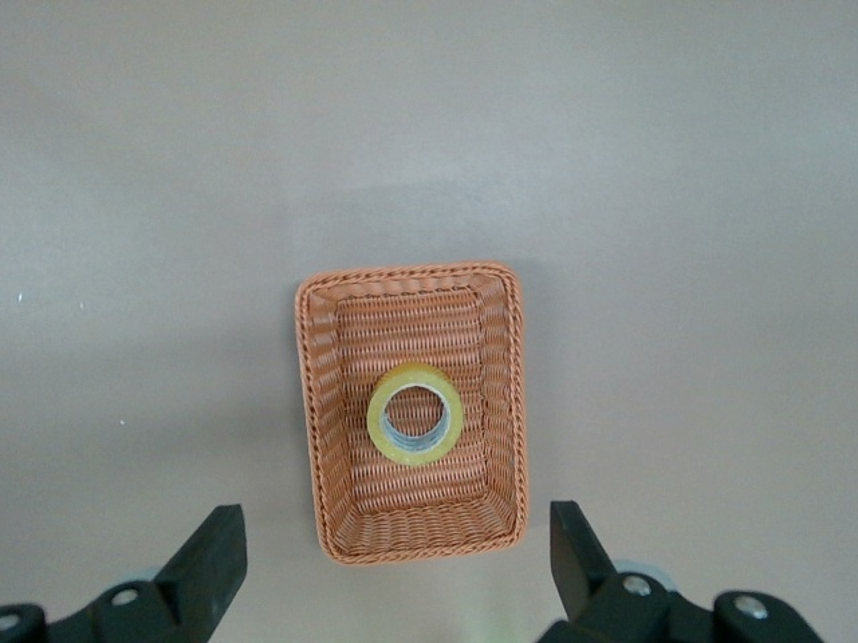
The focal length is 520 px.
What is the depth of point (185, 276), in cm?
60.0
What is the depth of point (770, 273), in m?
0.640
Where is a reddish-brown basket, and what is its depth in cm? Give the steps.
Pixel: (451, 315)
Edges: (404, 267), (429, 556)
Size in the image = √((429 - 404)² + (556 - 267)²) = 290 px
True size ≈ 33.4 cm
Distance = focal length · true size / size in the image = 520 · 33.4 / 290 = 59.9 cm
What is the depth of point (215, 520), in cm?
13.7
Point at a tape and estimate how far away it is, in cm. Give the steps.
Pixel: (406, 449)
Edges: (400, 463), (432, 366)
Size in the image = √((432 - 400)² + (463 - 366)²) = 102 px
True size ≈ 11.6 cm
Distance = focal length · true size / size in the image = 520 · 11.6 / 102 = 59.1 cm
